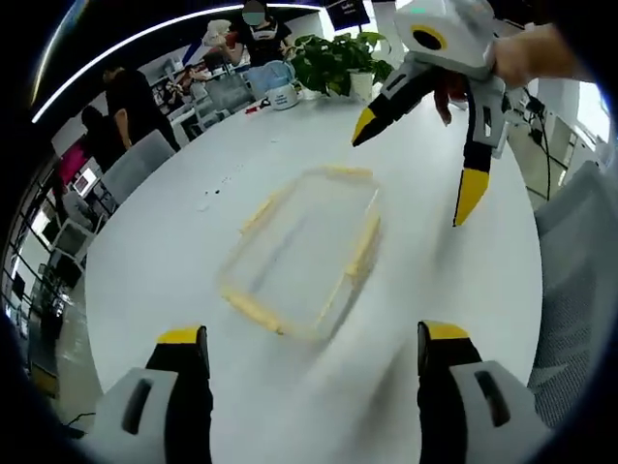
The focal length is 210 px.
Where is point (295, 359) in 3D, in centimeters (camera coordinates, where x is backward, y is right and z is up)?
(-17.1, -1.3, -12.3)

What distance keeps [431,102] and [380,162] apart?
52.0 centimetres

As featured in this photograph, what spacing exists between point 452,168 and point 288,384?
16.15 inches

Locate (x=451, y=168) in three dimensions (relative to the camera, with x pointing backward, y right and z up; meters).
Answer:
(-0.295, 0.261, 0.117)

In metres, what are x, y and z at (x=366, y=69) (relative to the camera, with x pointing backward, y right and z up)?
(-0.495, 0.185, 0.534)

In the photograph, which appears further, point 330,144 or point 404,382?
point 330,144

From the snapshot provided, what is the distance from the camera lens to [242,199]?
353 mm

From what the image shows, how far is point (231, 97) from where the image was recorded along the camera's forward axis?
186.6cm

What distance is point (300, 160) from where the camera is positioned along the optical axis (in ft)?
1.292

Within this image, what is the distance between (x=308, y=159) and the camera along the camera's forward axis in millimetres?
392

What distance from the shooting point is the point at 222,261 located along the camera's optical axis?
0.271m

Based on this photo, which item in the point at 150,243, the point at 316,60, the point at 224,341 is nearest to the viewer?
the point at 224,341

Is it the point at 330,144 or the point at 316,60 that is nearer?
the point at 330,144

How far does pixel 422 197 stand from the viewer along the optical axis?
0.875ft

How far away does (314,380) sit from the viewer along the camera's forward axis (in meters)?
0.154

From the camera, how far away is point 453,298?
0.554 feet

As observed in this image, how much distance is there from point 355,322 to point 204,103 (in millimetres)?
2631

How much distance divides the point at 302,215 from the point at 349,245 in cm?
8.5

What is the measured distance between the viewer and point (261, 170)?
402mm

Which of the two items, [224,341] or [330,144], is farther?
[330,144]

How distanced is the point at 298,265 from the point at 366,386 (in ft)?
0.506

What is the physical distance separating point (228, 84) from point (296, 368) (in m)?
2.671

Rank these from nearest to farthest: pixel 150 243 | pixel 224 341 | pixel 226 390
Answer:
pixel 226 390 < pixel 224 341 < pixel 150 243
